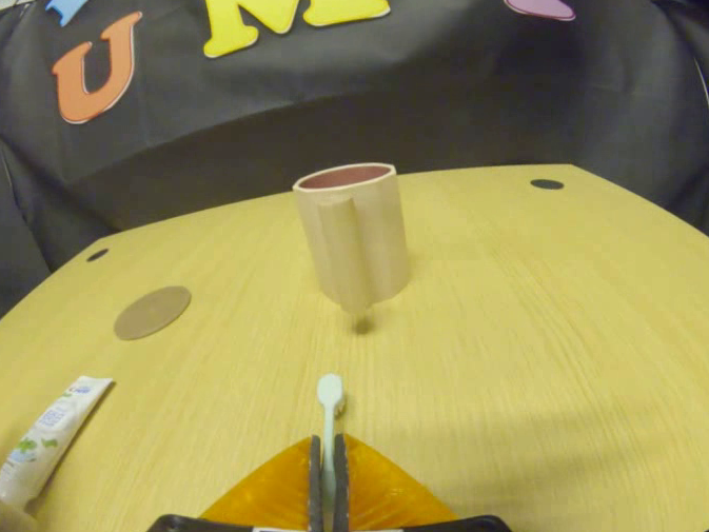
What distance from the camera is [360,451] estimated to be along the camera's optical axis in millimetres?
120

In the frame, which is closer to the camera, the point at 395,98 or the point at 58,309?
the point at 58,309

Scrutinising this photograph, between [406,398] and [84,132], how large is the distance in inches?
29.73

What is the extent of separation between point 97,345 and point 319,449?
10.73 inches

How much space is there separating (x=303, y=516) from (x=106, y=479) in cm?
15.3

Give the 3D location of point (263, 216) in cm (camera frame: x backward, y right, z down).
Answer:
(-50.9, -14.0, -8.9)

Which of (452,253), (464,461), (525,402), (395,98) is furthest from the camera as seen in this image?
(395,98)

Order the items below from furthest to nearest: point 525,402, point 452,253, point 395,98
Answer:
1. point 395,98
2. point 452,253
3. point 525,402

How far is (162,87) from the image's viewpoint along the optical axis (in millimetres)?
479

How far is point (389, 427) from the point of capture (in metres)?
0.154

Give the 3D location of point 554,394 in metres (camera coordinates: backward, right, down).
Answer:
(-0.150, 0.112, 0.077)

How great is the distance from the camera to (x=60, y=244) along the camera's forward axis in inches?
21.96

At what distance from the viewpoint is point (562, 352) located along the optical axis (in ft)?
0.578

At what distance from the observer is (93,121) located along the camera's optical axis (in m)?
0.464

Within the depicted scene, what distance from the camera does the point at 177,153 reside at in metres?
0.558

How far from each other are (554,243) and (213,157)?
585 mm

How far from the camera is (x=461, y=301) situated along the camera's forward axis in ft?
0.789

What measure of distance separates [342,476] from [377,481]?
1.3cm

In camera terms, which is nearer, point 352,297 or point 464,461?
point 464,461

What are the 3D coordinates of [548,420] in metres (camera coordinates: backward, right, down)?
(-0.136, 0.103, 0.087)

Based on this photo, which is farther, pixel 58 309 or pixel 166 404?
pixel 58 309

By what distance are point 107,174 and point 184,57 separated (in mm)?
306

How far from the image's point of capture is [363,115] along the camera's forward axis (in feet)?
1.768
